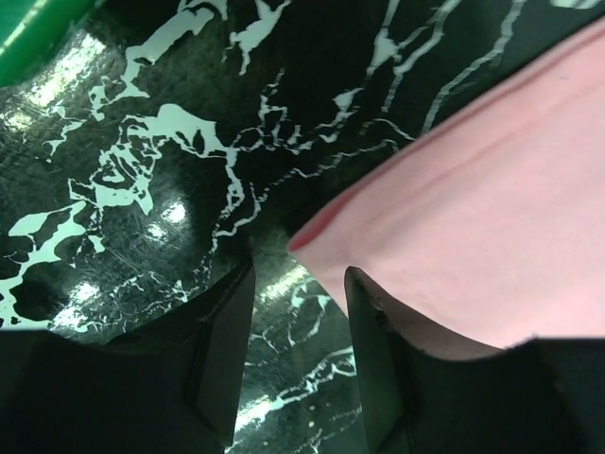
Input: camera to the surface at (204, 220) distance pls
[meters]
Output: 0.142 m.
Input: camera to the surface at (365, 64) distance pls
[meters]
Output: 0.123 m.
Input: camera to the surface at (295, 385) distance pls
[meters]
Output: 0.195 m.
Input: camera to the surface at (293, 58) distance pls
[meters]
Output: 0.119 m.
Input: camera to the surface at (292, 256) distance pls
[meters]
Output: 0.155 m.
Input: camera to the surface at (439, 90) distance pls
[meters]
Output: 0.131 m.
